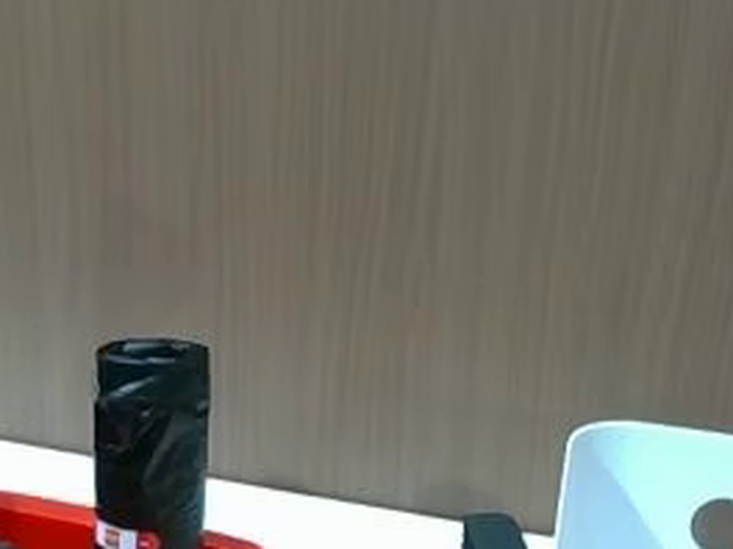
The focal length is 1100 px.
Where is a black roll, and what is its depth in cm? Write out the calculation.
Pixel: (148, 378)
Edge pixels: (99, 535), (199, 539)
Size in pixels = sqrt((199 - 99)^2 + (539 - 535)^2) = 100 px
True size: about 4.0 cm
Distance = focal length * true size / size in pixels = 1100 * 4.0 / 100 = 44.0 cm
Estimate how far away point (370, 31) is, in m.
0.546
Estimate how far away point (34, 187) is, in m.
0.631
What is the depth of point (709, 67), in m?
0.503
